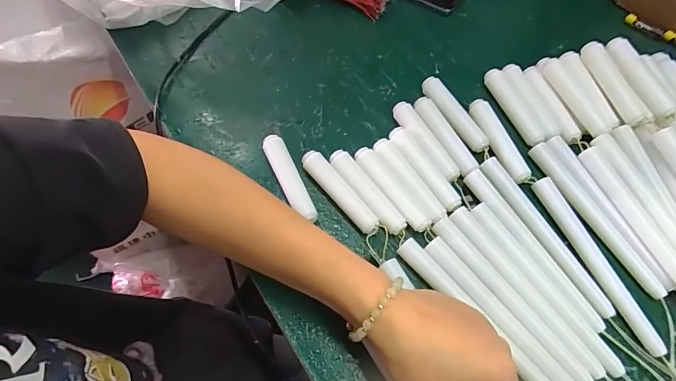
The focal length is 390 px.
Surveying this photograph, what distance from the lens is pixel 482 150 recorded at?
1.179 ft

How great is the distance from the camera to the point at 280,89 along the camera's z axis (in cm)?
41.2

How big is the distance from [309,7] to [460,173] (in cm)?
27.7

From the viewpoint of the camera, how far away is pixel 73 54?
47.6 centimetres

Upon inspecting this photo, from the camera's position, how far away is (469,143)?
0.36 meters

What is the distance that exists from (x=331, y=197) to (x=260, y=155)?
8.5 centimetres

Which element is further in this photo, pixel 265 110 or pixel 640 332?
pixel 265 110

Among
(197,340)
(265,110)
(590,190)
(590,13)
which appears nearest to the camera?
(590,190)

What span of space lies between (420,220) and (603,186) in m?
0.16

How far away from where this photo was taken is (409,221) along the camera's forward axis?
1.062 ft

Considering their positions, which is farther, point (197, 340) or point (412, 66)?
point (197, 340)

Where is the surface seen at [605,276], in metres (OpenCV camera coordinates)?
(0.211, 0.068, 0.310)

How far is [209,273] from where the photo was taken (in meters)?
0.97

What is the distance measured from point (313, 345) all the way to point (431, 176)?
170mm

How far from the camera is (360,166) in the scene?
0.35m

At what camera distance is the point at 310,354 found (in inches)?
11.37

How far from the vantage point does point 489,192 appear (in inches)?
12.97

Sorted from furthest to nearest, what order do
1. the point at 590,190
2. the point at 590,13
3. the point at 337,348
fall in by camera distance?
the point at 590,13 → the point at 590,190 → the point at 337,348

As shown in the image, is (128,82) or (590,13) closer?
(590,13)

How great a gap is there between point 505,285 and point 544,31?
0.31 meters

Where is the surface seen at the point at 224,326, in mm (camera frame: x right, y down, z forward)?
(-163, 195, 563)

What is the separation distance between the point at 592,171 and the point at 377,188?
0.19 m

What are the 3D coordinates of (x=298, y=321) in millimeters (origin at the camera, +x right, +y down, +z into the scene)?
(-30, 100, 299)
